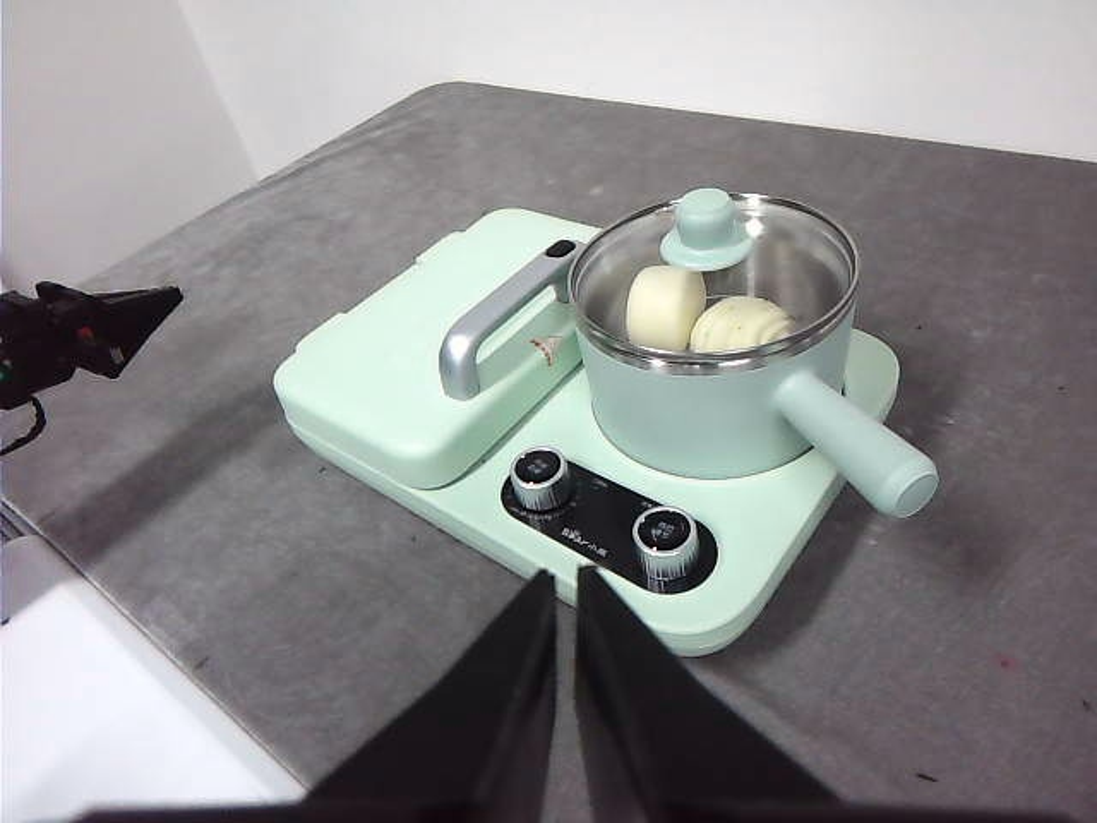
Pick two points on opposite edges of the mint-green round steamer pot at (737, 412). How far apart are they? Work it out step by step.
Actual size ≈ 14.8 cm
Edge pixels: (600, 426), (849, 335)
Apparent size = √((849 - 600)² + (426 - 335)²) = 265 px
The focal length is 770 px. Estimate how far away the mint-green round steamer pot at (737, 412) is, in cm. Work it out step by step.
Depth = focal length · actual size / apparent size = 770 · 14.8 / 265 = 43.0 cm
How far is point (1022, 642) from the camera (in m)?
0.393
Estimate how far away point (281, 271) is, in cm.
80.4
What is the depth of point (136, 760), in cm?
43.0
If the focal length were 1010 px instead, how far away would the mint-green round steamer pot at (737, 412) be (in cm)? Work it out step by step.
Depth = focal length · actual size / apparent size = 1010 · 14.8 / 265 = 56.4 cm
